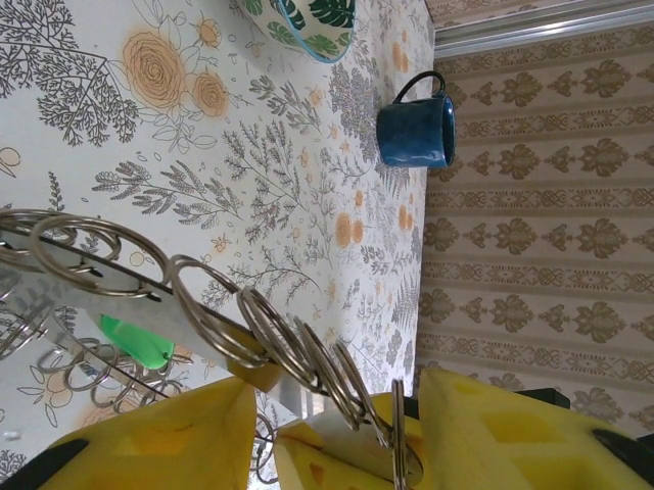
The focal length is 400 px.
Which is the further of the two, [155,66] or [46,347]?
[155,66]

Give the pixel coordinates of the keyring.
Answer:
[318, 362]

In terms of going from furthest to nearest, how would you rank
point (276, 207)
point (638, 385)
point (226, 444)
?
point (638, 385), point (276, 207), point (226, 444)

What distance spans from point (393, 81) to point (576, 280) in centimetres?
45.0

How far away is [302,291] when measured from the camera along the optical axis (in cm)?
36.8

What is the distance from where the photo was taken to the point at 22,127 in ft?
0.54

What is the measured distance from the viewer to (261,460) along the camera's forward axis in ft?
1.04

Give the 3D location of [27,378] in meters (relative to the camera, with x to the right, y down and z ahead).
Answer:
(-0.129, 0.057, 0.168)

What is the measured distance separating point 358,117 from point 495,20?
493 mm

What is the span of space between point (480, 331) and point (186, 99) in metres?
0.66

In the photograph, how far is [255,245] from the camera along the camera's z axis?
30.4cm

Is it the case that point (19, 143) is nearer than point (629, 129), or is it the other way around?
point (19, 143)

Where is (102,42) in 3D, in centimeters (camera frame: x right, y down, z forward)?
(-11.0, -9.9, 19.1)

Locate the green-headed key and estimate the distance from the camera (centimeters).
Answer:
(139, 341), 21.0 centimeters

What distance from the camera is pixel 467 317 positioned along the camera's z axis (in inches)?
29.24

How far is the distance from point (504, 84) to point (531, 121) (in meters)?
0.10

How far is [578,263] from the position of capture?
0.67 m

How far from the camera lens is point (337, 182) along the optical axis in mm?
424

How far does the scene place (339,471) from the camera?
119mm
